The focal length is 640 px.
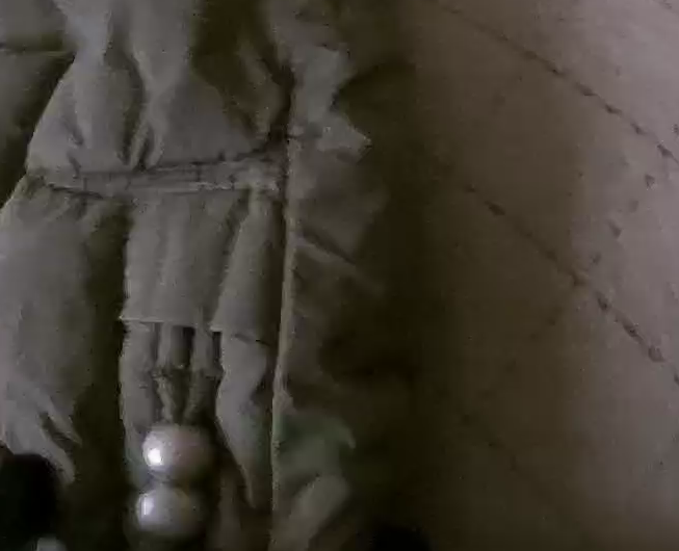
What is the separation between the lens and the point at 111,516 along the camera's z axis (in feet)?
0.32

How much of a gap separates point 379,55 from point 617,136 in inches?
2.00

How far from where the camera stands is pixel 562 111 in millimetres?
122

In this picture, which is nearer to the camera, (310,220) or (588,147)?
(310,220)

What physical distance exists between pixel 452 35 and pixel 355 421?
0.09 m

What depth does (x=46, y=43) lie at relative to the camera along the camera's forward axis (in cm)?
11.9

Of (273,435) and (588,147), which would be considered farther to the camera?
(588,147)

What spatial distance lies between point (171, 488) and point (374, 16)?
3.40 inches

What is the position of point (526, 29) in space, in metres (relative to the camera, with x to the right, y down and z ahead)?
(0.043, -0.052, 0.129)

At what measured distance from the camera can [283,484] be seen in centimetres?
9.0

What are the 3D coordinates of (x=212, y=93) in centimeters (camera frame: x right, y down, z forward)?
(-2.0, -3.0, 10.2)

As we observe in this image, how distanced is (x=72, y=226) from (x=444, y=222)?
2.70 inches

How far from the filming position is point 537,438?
0.11 meters

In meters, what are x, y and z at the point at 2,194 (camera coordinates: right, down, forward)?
(-0.065, -0.016, 0.113)

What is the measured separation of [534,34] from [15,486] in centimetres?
13.4

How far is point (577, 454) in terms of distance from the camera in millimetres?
104

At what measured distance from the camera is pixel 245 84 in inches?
4.04

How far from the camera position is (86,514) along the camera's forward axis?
0.322 feet

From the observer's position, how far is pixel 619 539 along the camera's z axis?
0.10 m
